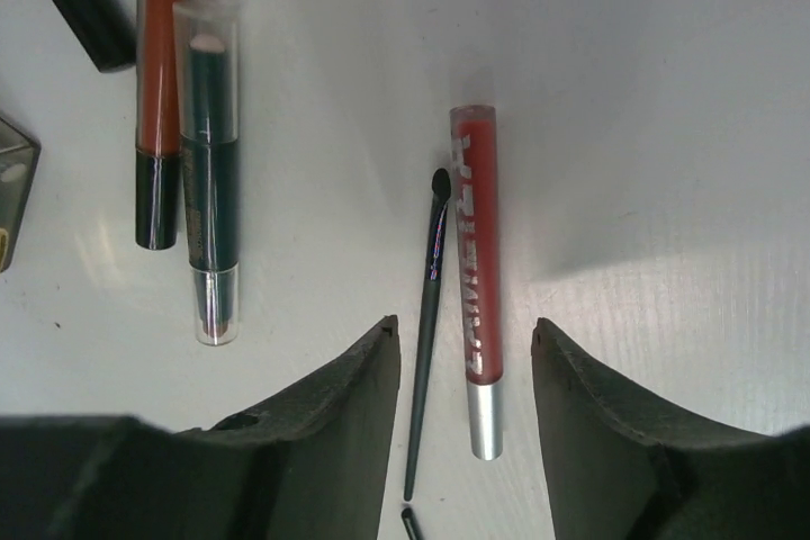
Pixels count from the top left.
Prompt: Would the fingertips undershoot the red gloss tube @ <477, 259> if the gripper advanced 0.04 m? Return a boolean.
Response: false

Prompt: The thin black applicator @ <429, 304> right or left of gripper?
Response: left

